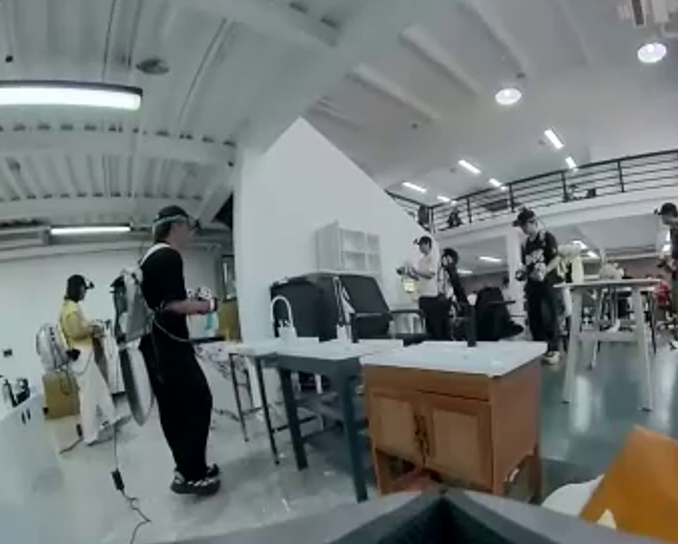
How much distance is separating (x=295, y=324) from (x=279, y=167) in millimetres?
2356

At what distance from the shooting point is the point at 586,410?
1.175 metres

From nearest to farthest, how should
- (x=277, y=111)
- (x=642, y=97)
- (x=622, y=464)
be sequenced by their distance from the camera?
(x=622, y=464)
(x=277, y=111)
(x=642, y=97)

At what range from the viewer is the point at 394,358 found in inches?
44.82

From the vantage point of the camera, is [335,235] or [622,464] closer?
[622,464]

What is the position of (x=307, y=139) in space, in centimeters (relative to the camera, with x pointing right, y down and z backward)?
(-53.1, -200.8, -481.1)

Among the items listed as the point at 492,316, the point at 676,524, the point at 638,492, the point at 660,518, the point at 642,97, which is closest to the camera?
the point at 676,524

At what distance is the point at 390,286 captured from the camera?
535.5cm

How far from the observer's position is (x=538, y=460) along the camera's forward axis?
0.854m

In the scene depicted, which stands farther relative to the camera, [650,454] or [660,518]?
[650,454]

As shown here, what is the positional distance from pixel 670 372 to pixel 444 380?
8.069ft

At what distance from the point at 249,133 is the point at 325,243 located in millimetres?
1899

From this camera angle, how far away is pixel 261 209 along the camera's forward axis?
136.80 inches

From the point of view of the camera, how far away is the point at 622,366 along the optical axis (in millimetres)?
1836

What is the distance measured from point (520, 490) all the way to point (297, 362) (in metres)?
1.267

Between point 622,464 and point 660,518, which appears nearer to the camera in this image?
point 660,518

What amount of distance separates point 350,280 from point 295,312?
68.3 cm

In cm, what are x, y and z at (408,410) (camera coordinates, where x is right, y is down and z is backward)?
(22.2, 47.8, -96.6)

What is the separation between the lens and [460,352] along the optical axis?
1.056 metres

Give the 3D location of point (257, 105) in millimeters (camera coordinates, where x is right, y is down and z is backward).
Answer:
(-830, -1587, -2982)

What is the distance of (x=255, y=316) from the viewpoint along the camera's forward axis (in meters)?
3.268

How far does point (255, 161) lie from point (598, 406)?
377.8cm

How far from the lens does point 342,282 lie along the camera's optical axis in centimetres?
258.0
